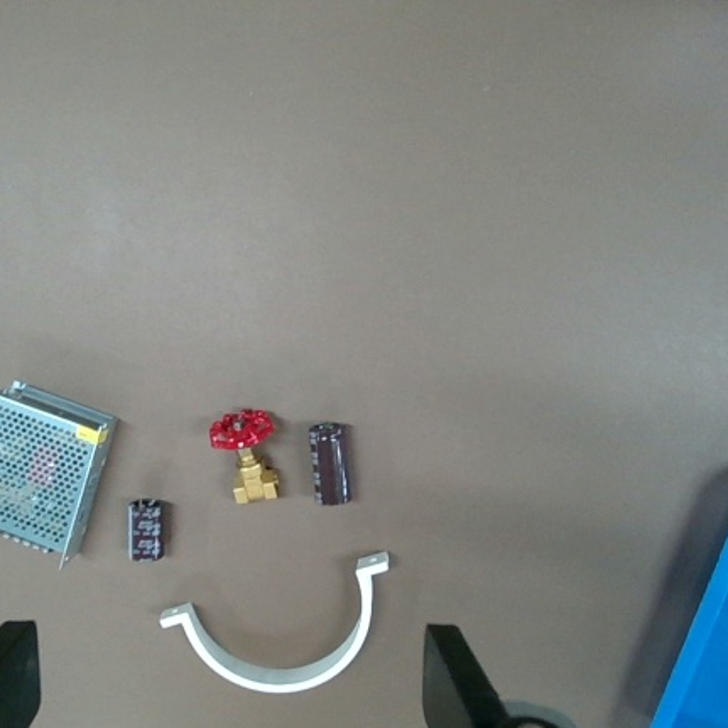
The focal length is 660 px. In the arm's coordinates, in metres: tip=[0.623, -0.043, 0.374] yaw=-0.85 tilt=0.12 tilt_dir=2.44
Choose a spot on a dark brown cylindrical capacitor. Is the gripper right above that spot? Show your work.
Dark brown cylindrical capacitor: at (330, 461)
Spot straight below the gripper: (314, 444)
Error right in the picture ≈ 0.012 m
Error up in the picture ≈ -0.014 m
Picture right, in the arm's axes = (cos(yaw), sin(yaw)) = (cos(-0.85), sin(-0.85)) = (0.660, -0.751)
Picture up, in the arm's axes = (-sin(yaw), cos(yaw)) = (0.751, 0.660)
Move = error right × picture right + error up × picture up = 0.012 × (0.660, -0.751) + (-0.014) × (0.751, 0.660) = (-0.003, -0.018) m
Target = tip + move = (0.623, -0.043) + (-0.003, -0.018) = (0.620, -0.061) m
Distance to move = √((-0.003)² + (-0.018)²) = 0.018 m
Lined up (within 0.02 m)? 0.018 < 0.02, so yes
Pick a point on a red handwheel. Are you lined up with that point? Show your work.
Red handwheel: at (240, 429)
Spot straight below the gripper: (314, 444)
Error right in the picture ≈ -0.057 m
Error up in the picture ≈ 0.013 m
Picture right, in the arm's axes = (cos(yaw), sin(yaw)) = (cos(-0.85), sin(-0.85)) = (0.660, -0.751)
Picture up, in the arm's axes = (-sin(yaw), cos(yaw)) = (0.751, 0.660)
Move = error right × picture right + error up × picture up = -0.057 × (0.660, -0.751) + 0.013 × (0.751, 0.660) = (-0.028, 0.051) m
Target = tip + move = (0.623, -0.043) + (-0.028, 0.051) = (0.595, 0.008) m
Distance to move = √((-0.028)² + 0.051²) = 0.058 m
Lined up (within 0.02 m)? 0.058 ≥ 0.02, so no
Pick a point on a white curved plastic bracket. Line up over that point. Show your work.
White curved plastic bracket: at (276, 681)
Spot straight below the gripper: (314, 444)
Error right in the picture ≈ -0.036 m
Error up in the picture ≈ -0.206 m
Picture right, in the arm's axes = (cos(yaw), sin(yaw)) = (cos(-0.85), sin(-0.85)) = (0.660, -0.751)
Picture up, in the arm's axes = (-sin(yaw), cos(yaw)) = (0.751, 0.660)
Move = error right × picture right + error up × picture up = -0.036 × (0.660, -0.751) + (-0.206) × (0.751, 0.660) = (-0.178, -0.109) m
Target = tip + move = (0.623, -0.043) + (-0.178, -0.109) = (0.445, -0.152) m
Distance to move = √((-0.178)² + (-0.109)²) = 0.209 m
Lined up to begin with (within 0.02 m)? 0.209 ≥ 0.02, so no
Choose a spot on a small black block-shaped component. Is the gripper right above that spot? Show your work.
Small black block-shaped component: at (146, 529)
Spot straight below the gripper: (314, 444)
Error right in the picture ≈ -0.139 m
Error up in the picture ≈ -0.071 m
Picture right, in the arm's axes = (cos(yaw), sin(yaw)) = (cos(-0.85), sin(-0.85)) = (0.660, -0.751)
Picture up, in the arm's axes = (-sin(yaw), cos(yaw)) = (0.751, 0.660)
Move = error right × picture right + error up × picture up = -0.139 × (0.660, -0.751) + (-0.071) × (0.751, 0.660) = (-0.145, 0.058) m
Target = tip + move = (0.623, -0.043) + (-0.145, 0.058) = (0.478, 0.015) m
Distance to move = √((-0.145)² + 0.058²) = 0.156 m
Lined up (within 0.02 m)? 0.156 ≥ 0.02, so no
